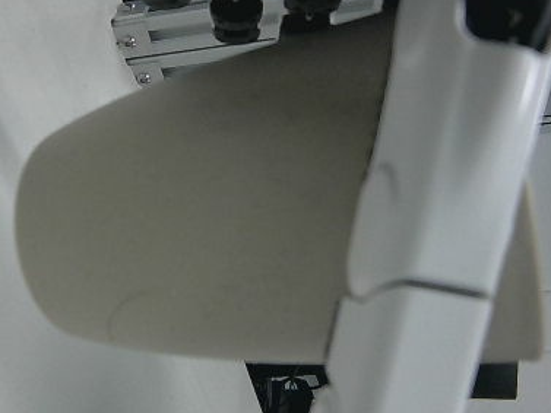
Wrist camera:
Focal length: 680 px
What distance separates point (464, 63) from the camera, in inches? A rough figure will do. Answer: 3 inches
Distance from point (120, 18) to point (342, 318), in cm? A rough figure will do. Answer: 42 centimeters
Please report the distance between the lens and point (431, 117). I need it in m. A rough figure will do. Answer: 0.08 meters
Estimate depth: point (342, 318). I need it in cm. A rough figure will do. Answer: 9 centimeters
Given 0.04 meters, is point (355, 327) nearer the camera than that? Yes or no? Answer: no
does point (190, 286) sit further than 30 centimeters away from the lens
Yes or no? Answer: no
